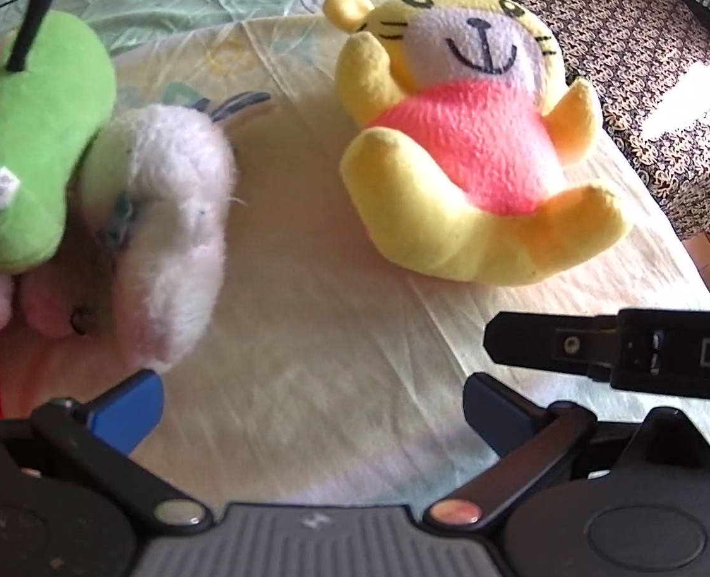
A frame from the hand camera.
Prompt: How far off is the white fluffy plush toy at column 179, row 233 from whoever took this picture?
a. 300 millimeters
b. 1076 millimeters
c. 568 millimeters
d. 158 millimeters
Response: d

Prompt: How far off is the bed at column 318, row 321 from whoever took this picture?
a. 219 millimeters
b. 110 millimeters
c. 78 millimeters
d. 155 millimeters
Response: a

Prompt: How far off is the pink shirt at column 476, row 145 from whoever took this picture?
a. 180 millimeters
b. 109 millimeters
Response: a

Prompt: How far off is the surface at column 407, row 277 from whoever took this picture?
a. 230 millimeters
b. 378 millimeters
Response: a

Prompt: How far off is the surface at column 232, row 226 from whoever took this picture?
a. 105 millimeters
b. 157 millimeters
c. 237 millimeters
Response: c

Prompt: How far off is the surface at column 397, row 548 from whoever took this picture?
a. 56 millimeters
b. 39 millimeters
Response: a

